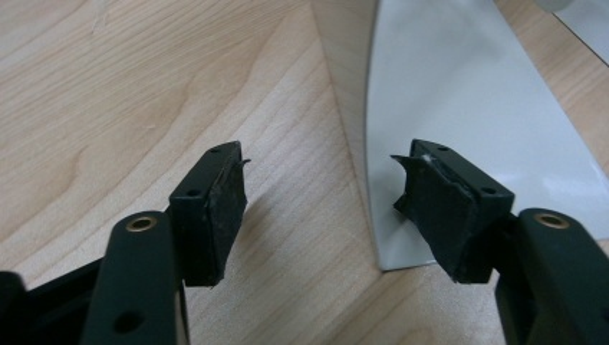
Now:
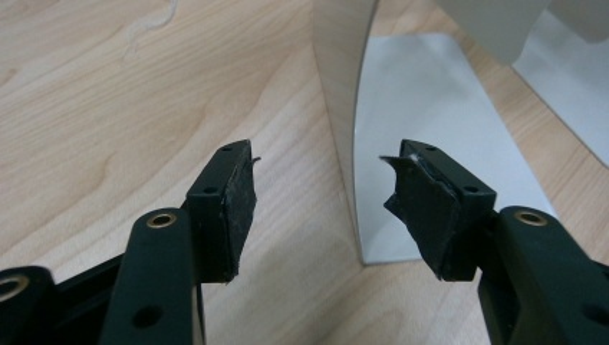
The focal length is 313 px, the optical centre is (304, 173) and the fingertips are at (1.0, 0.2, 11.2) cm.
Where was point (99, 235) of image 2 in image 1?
[71, 245]
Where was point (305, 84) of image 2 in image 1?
[304, 51]
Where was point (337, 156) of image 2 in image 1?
[346, 137]
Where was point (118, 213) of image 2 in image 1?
[91, 219]
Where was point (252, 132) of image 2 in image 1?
[243, 113]
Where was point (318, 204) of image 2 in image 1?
[324, 198]
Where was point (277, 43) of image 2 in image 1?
[270, 4]
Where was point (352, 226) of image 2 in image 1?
[366, 224]
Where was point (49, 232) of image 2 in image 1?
[14, 245]
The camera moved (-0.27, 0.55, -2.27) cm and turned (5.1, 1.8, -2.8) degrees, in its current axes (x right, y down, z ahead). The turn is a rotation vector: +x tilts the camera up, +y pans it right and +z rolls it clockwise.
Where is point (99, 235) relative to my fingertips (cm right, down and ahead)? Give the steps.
In image 1: (71, 245)
Lens distortion: small
Without the rotation = (71, 245) rotated by (-5.1, -1.8, 2.8) degrees = (45, 265)
Parallax in x = 45 − 99 = -54 px
Pixels from centre = 45 − 304 = -259 px
Depth = (focal length × move right − pixels from centre × move ahead) / parallax = (313 × (-0.27) − (-259) × (-2.27)) / (-54) = (-84.51 − 587.93) / (-54) = -672.44 / (-54) = 12.5 cm
Right of the camera = (x − centre x) × depth / focal length = (99 − 304) × 12.5 / 313 = -8.2 cm
Down from the camera = (y − centre y) × depth / focal length = (235 − 173) × 12.5 / 313 = 2.5 cm
Offset = (right, down, depth) − fingertips = (-8.2, 2.5, 12.5) − (1.0, 0.2, 11.2) = (-9.2, 2.3, 1.3) cm
Between the fingers? no
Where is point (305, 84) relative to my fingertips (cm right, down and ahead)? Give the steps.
In image 1: (304, 51)
Lens distortion: small
Without the rotation = (304, 51) rotated by (-5.1, -1.8, 2.8) degrees = (299, 82)
Parallax in x = 299 − 305 = -6 px, too small to triangulate
Depth by eye ≈ 17.0 cm
Right of the camera = (x − centre x) × depth / focal length = (305 − 304) × 17.0 / 313 = 0.1 cm
Down from the camera = (y − centre y) × depth / focal length = (84 − 173) × 17.0 / 313 = -4.8 cm
Offset = (right, down, depth) − fingertips = (0.1, -4.8, 17.0) − (1.0, 0.2, 11.2) = (-0.9, -5.0, 5.8) cm
Between the fingers? no
